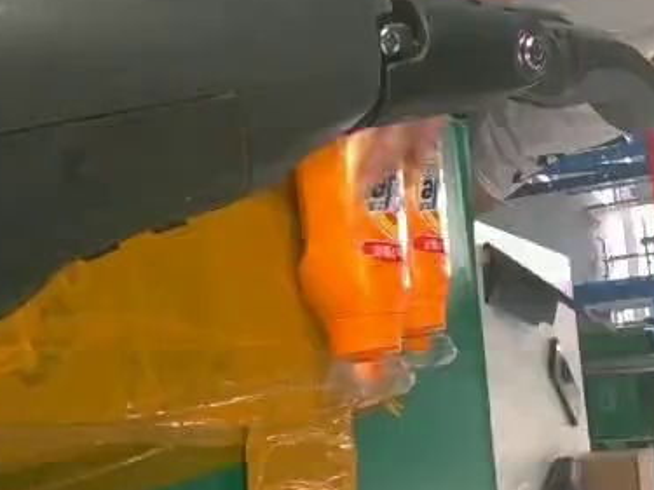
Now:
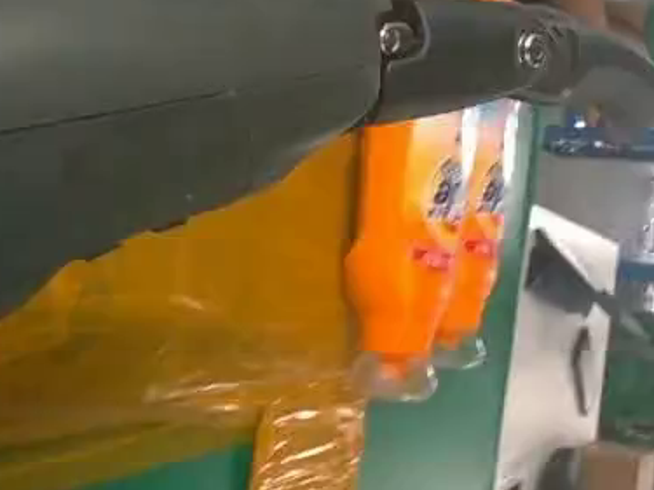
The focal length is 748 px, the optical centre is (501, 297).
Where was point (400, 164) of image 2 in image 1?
[337, 177]
